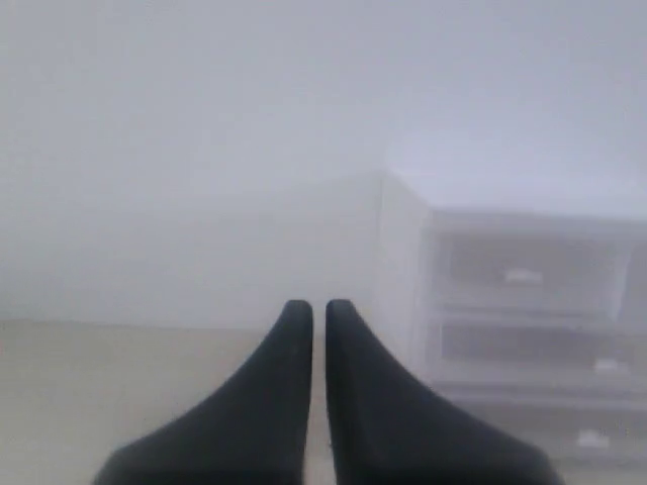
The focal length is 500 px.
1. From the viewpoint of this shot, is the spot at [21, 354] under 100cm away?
yes
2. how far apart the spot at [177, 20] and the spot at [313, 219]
29.6cm
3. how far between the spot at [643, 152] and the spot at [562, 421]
38.0cm
